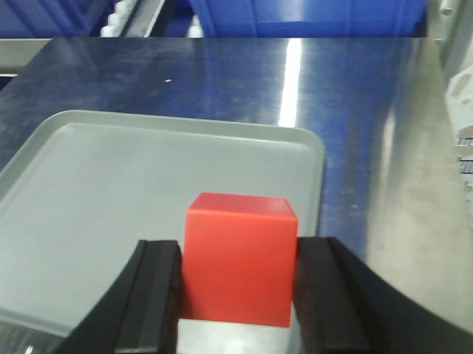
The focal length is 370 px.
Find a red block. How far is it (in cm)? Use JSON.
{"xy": [239, 259], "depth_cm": 10.3}
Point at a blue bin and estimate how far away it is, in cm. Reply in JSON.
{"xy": [224, 18], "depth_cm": 55.2}
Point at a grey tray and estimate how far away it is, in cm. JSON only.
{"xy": [99, 181], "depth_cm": 40.0}
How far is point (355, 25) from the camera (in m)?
0.528
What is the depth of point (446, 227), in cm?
31.2
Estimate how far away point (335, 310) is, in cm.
8.1
